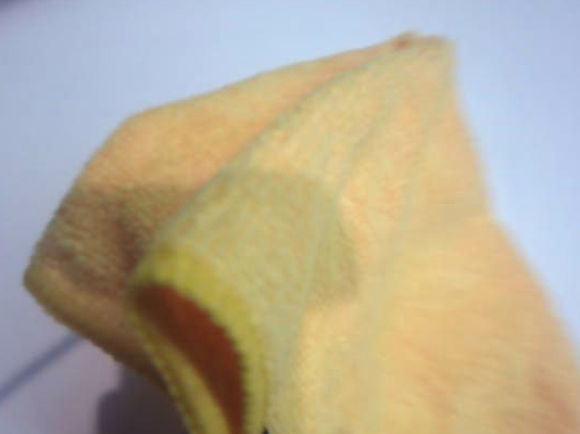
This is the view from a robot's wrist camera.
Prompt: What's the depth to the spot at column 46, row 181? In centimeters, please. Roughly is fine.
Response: 18

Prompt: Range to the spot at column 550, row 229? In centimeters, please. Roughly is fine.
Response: 19

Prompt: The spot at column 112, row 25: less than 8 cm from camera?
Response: no

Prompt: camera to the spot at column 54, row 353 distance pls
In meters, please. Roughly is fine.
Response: 0.17

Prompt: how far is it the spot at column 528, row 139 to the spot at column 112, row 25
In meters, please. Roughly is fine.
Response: 0.17

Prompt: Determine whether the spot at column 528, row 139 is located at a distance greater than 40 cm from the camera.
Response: no

